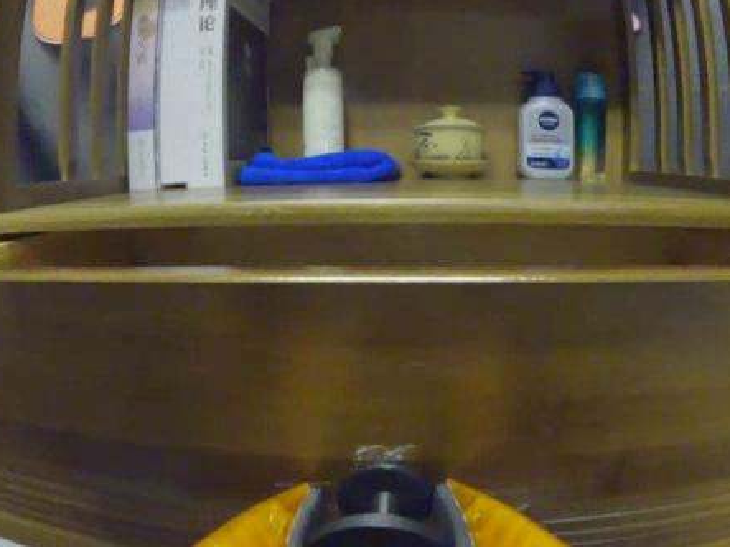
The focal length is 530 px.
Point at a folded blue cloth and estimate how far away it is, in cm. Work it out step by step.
Pixel: (318, 167)
Edges: (241, 169), (399, 166)
Span in the image = √((399 − 241)² + (169 − 166)²) = 158 px
Real span ≈ 14.5 cm
Distance = focal length × real span ÷ span in the image = 530 × 14.5 ÷ 158 = 48.6 cm
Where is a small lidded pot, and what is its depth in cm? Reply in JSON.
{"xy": [449, 142], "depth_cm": 52.5}
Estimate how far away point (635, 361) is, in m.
0.136
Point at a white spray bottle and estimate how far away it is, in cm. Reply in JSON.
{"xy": [323, 94], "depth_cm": 54.5}
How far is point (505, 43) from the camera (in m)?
0.564
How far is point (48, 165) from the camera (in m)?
0.925
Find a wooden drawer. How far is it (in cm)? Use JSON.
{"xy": [397, 396], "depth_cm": 13.7}
